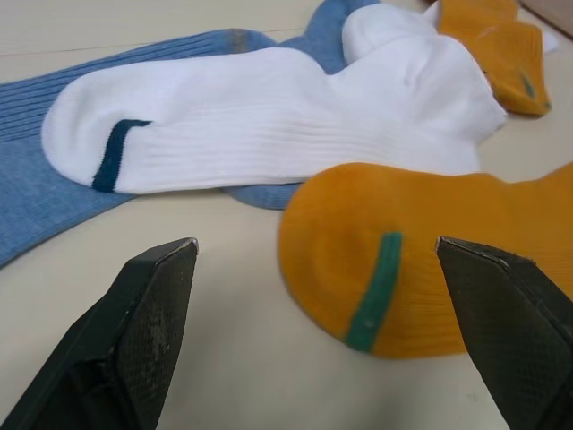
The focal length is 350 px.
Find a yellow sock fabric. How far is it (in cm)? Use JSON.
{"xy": [345, 210], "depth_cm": 12.8}
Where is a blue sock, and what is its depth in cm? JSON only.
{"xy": [42, 203], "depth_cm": 11.9}
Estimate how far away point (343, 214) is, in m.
0.13
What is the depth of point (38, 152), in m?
0.13
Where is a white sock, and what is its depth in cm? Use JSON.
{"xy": [260, 116], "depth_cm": 14.8}
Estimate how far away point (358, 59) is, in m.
0.20
